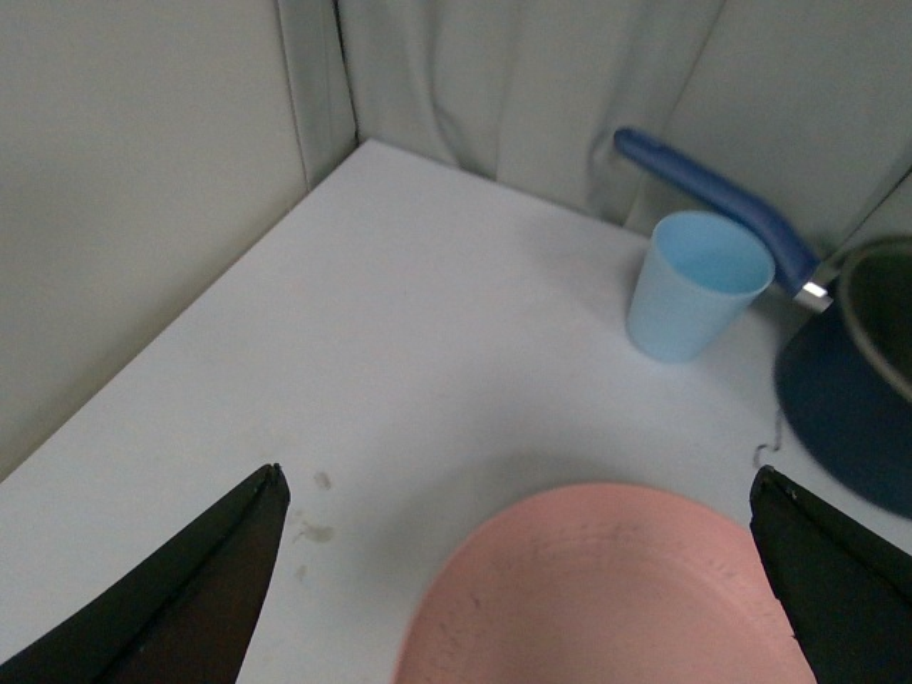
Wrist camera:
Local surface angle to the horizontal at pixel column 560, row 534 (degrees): 37
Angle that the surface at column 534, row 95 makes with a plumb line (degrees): 10
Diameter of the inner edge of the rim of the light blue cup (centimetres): 7.0
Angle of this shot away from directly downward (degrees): 39
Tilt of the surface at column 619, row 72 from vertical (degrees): 5
